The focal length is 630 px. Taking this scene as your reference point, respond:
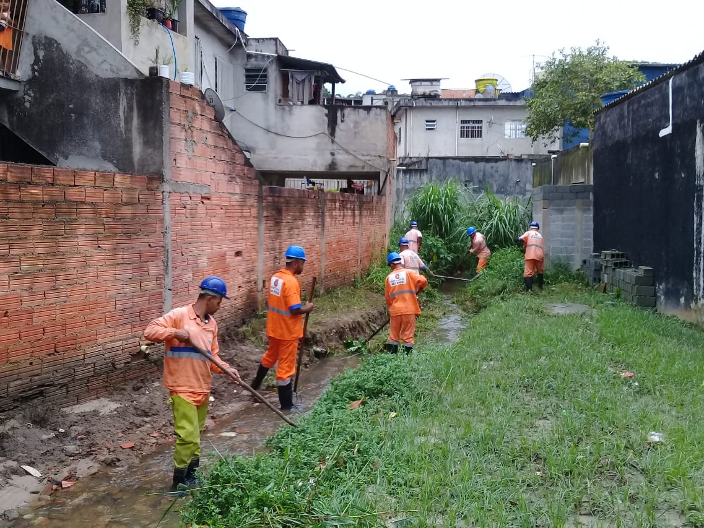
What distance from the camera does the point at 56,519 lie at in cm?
464

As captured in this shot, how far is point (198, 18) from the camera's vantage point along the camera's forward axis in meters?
13.8

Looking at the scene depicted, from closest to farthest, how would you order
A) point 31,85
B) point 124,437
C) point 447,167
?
point 124,437 < point 31,85 < point 447,167

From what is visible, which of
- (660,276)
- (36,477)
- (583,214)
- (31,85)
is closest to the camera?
(36,477)

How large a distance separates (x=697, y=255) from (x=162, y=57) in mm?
9003

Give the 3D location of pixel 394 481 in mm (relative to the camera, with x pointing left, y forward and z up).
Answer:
(-269, 4028, -1393)

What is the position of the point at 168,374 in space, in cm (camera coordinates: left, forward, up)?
(144, 491, -86)

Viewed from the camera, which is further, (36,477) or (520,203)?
(520,203)

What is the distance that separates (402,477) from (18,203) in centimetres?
415

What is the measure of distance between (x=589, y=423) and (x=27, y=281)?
16.4ft

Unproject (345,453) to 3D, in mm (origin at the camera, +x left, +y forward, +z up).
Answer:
(48, 4442, -1337)

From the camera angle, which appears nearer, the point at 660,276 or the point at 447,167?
the point at 660,276

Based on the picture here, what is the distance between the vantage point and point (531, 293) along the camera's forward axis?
1320cm

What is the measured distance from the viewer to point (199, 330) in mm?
4947

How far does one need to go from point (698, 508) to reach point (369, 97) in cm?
3553

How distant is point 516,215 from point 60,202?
47.0ft

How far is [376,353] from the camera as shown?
9.31 m

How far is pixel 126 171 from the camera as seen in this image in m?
7.59

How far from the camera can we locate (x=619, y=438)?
15.0 ft

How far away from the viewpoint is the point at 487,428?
481 centimetres

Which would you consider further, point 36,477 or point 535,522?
point 36,477

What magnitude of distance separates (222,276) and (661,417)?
5.87 metres

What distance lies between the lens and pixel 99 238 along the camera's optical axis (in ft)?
21.6
